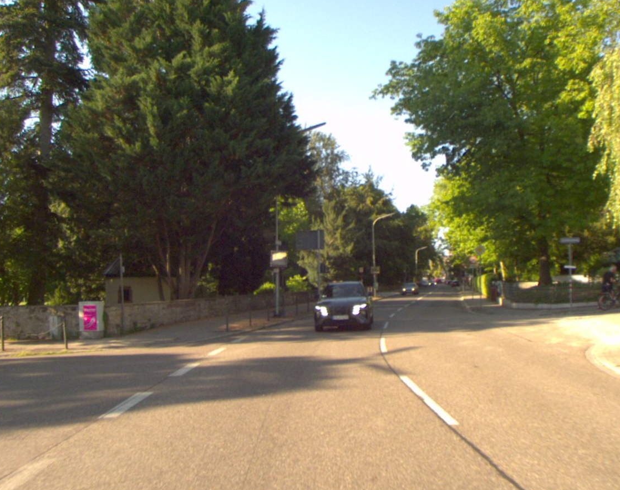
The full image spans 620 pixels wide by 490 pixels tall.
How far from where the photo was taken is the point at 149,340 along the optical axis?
54.6 feet

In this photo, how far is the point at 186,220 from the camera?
2000 cm

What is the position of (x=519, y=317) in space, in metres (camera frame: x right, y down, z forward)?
(9.61, 3.35, 23.23)

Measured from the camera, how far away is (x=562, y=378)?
889cm

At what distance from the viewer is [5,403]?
7784 mm

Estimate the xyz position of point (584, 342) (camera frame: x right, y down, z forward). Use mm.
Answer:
(7226, 2603, 13326)

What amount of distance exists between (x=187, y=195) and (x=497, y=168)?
1446cm

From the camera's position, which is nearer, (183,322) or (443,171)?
(183,322)

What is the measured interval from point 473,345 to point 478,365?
10.3 feet

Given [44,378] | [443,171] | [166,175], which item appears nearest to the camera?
[44,378]

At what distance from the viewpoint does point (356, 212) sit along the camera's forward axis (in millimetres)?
73841

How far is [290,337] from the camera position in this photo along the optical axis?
53.4 ft

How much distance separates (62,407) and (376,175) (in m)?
76.2

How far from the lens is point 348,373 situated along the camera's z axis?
9.61 meters

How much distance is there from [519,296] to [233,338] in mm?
19671

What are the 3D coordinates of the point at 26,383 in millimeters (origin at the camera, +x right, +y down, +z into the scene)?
(-5572, 2726, 9570)

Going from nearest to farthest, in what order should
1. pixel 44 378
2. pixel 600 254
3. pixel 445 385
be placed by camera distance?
1. pixel 445 385
2. pixel 44 378
3. pixel 600 254

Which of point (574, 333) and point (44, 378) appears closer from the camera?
point (44, 378)

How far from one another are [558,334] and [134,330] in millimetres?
13904

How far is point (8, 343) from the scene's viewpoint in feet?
56.9

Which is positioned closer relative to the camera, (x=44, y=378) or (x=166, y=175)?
(x=44, y=378)

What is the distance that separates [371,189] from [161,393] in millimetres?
67946

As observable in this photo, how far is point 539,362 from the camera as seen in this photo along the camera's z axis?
10.5 metres
